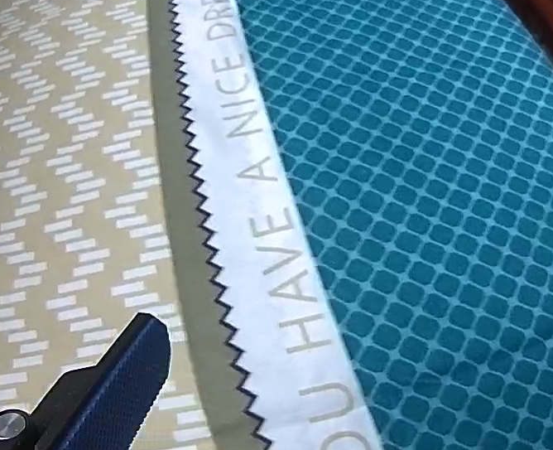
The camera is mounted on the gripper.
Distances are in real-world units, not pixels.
Operator: How far do you reckon the point at (105, 113) is from the point at (511, 122)?
Robot: 23.4 centimetres
Operator: How far do you reckon the point at (237, 419) is from the point at (375, 418)?
Robot: 5.5 centimetres
Operator: How far do you reckon the point at (552, 194) is from the point at (0, 273)?
Robot: 28.7 centimetres
Operator: How far from the camera would you say the point at (105, 113) is?
Robot: 28.2 centimetres
Operator: State how much farther from the camera the point at (511, 122) is than the point at (375, 418).
Robot: 7.0 centimetres
Operator: What distance is the point at (237, 419) from the camera at?
Robot: 19.3 centimetres
